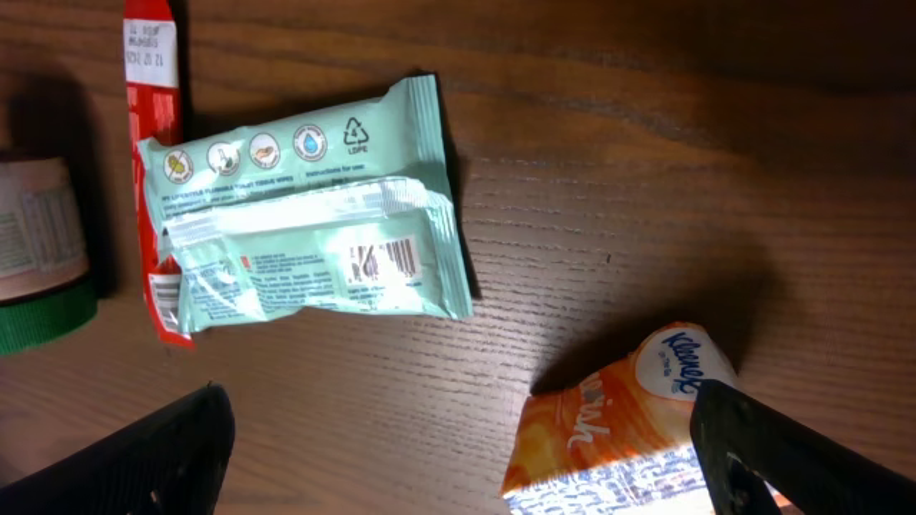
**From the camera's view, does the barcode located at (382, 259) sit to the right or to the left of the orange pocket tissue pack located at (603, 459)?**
Left.

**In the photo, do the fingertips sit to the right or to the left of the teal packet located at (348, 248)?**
Right.

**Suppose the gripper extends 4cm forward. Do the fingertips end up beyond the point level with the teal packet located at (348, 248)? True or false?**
False.

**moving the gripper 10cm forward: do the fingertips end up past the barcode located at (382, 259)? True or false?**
True.

